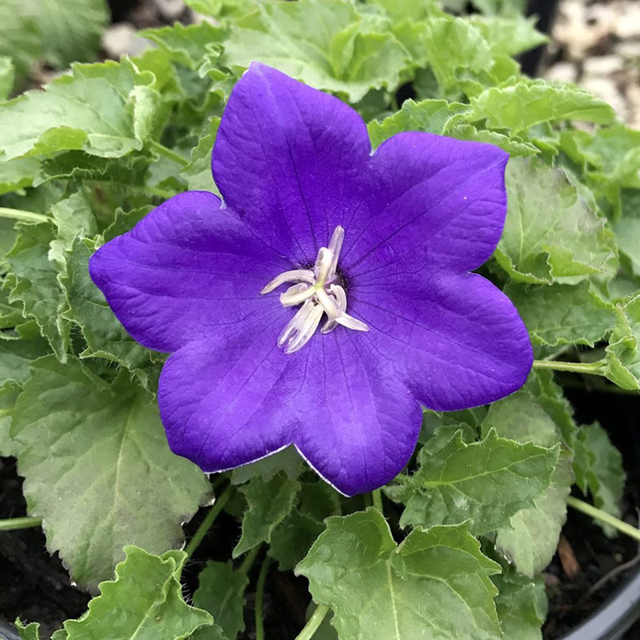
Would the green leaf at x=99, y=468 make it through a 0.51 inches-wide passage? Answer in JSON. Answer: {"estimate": false}
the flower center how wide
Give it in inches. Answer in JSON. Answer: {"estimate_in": 0.6}
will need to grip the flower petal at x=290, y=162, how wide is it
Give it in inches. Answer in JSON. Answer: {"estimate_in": 0.8}
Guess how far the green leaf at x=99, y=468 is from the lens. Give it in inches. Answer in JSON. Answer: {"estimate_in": 6.7}
